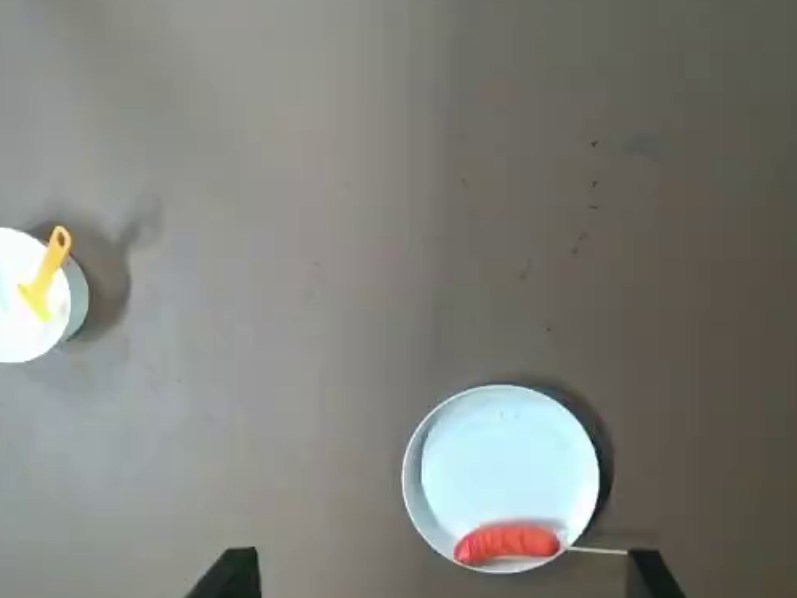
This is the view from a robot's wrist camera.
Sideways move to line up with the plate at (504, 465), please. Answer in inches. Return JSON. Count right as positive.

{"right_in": 1.1}

